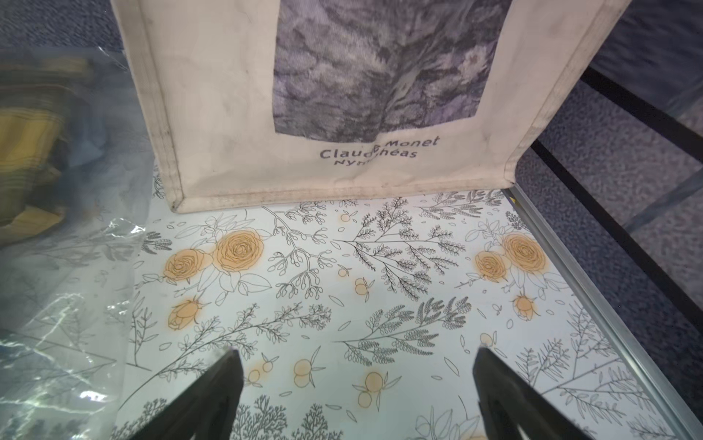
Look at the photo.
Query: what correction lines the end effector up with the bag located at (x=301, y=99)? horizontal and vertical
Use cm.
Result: Left: 3.6 centimeters, then up: 8.2 centimeters.
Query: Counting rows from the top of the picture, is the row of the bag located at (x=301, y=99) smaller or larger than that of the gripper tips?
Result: Smaller.
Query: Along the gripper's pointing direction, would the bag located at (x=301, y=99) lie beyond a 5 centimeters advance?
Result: Yep.
